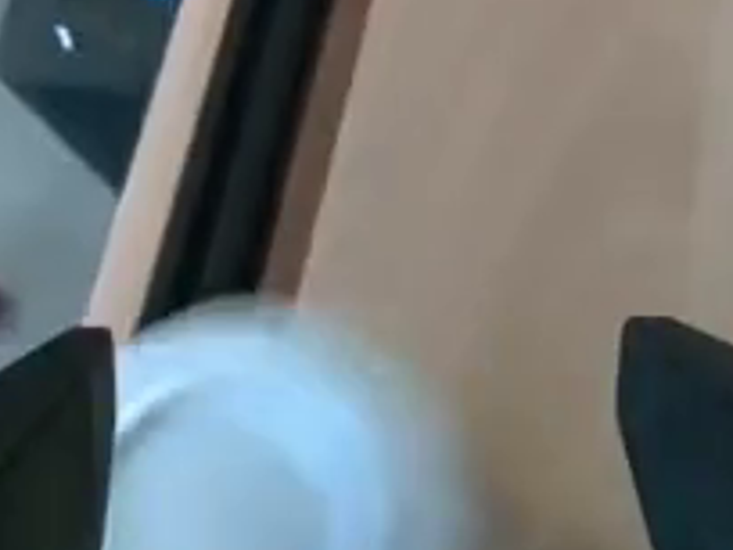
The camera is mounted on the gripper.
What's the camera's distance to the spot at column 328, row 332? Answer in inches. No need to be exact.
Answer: Around 9 inches.
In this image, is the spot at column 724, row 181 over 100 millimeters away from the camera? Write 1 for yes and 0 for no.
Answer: 1
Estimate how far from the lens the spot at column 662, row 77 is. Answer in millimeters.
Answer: I'd estimate 235 millimeters.
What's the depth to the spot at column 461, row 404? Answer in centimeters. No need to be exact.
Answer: Depth: 22 centimeters.
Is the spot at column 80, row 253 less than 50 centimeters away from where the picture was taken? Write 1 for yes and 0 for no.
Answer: 0
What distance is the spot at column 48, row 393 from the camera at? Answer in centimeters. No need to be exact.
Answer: It's roughly 8 centimeters from the lens.
